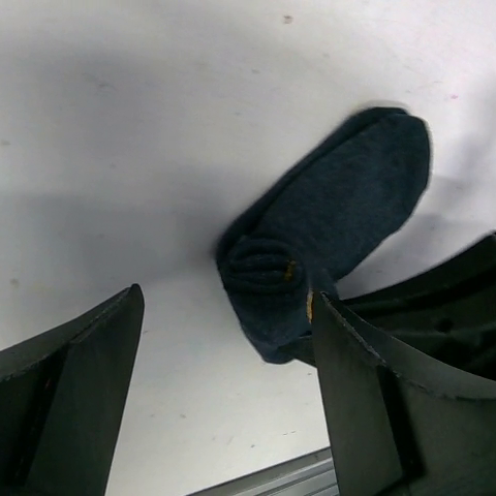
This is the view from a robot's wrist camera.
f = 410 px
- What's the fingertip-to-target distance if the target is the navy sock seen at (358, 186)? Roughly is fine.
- Approximately 4 inches.
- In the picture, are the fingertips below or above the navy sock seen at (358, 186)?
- Below.
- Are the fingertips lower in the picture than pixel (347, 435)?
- No.
